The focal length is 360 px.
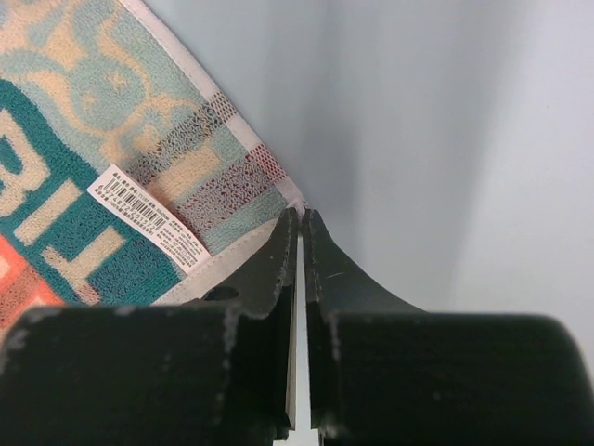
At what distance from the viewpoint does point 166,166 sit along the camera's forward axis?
0.153 metres

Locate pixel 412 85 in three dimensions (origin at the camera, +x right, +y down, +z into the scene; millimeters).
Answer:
(39, -49, 145)

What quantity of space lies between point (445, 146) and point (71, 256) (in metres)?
0.173

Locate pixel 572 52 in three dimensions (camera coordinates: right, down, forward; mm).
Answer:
(98, -58, 140)

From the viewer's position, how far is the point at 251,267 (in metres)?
0.087

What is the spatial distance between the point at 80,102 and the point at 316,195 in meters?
0.105

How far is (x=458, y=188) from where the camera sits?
0.148 m

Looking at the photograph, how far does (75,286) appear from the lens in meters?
0.164

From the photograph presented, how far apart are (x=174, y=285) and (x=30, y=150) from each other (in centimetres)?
8.4

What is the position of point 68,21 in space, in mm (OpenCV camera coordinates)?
(-98, -73, 142)

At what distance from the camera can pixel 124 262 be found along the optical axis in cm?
16.2

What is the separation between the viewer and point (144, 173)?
0.500 ft

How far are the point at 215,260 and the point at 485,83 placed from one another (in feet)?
0.439

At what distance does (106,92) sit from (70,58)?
0.018 metres

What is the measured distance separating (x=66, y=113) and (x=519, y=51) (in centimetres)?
18.3

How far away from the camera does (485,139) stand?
5.69 inches

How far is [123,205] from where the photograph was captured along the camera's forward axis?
152mm

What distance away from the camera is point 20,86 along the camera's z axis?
147 millimetres
